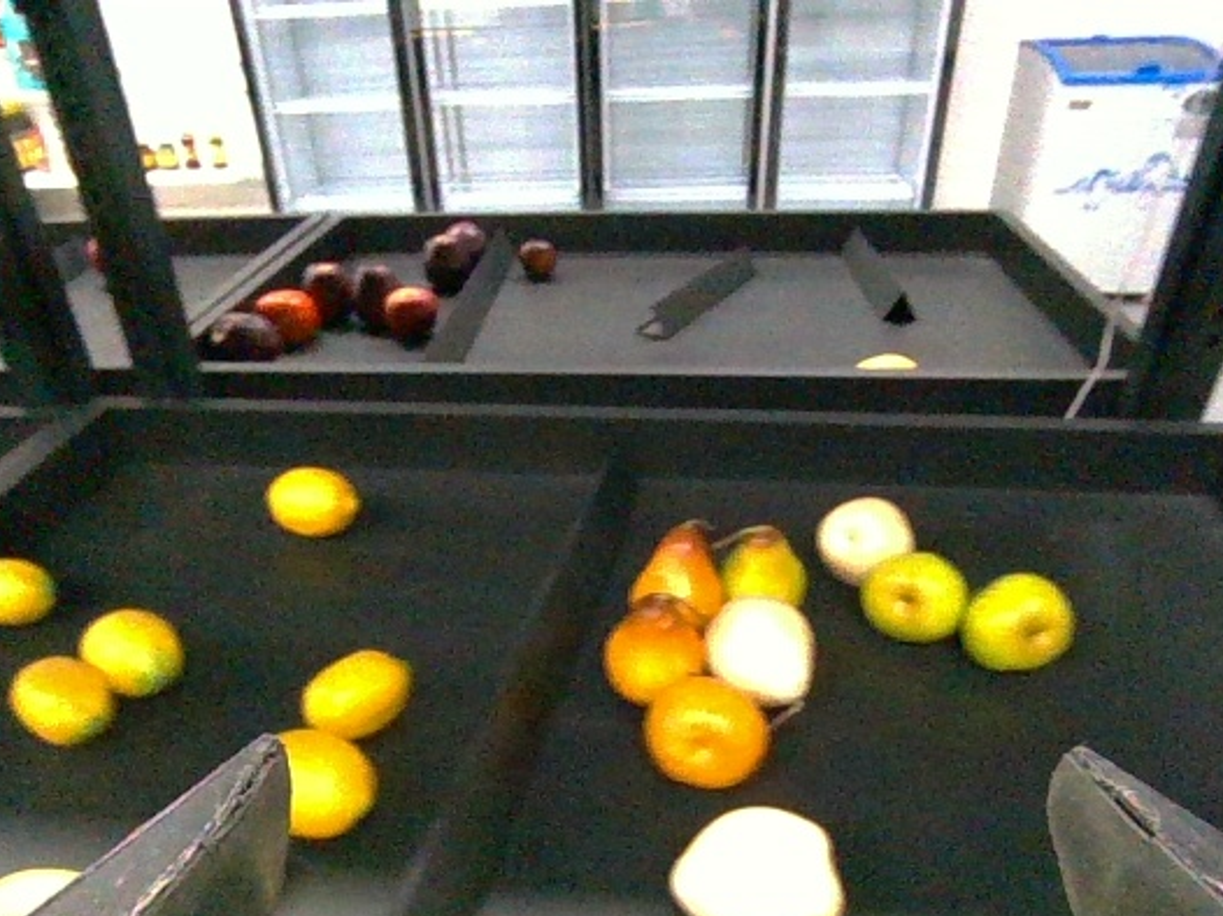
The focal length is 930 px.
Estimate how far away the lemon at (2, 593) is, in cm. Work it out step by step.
True size ≈ 5.9 cm
Edges: (2, 559), (2, 624)
Size in the image = 624 - 559 = 65 px
Distance from the camera = focal length * true size / size in the image = 930 * 5.9 / 65 = 84.4 cm
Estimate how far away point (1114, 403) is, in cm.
100.2
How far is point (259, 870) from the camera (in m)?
0.089
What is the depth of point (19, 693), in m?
0.684
